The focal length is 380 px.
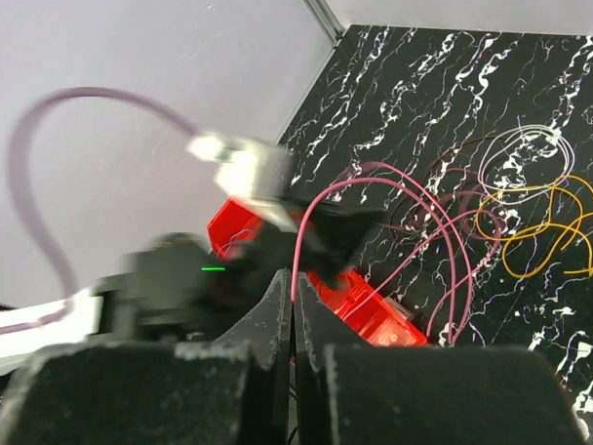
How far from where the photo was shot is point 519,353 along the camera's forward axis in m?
0.034

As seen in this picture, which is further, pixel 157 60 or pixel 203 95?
pixel 203 95

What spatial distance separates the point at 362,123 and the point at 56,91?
55.7 centimetres

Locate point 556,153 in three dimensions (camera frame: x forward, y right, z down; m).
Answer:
(0.560, 0.384, -0.101)

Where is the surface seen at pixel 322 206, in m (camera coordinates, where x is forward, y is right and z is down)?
(0.319, 0.021, -0.013)

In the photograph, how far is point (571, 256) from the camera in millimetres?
501

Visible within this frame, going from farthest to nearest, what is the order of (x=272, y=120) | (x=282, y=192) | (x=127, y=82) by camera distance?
(x=272, y=120)
(x=127, y=82)
(x=282, y=192)

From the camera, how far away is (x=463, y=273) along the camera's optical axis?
1.861 feet

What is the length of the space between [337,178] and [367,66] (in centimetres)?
27.1

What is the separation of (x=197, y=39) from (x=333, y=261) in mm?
622

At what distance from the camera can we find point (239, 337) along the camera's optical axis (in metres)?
0.083

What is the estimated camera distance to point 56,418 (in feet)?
0.099

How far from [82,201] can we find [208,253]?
1.893 ft

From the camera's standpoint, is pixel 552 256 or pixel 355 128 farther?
pixel 355 128

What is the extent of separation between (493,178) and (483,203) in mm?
45

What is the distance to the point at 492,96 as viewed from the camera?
65.0cm

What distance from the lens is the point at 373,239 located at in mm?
672

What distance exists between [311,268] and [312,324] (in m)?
0.246

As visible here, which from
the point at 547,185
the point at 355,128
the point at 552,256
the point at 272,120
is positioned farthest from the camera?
the point at 272,120

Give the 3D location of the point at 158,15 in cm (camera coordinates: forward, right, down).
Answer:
(69.1, -25.0, -37.5)

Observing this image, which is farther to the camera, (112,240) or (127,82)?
(112,240)

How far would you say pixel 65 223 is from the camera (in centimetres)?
72.0

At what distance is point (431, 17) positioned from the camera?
29.64 inches
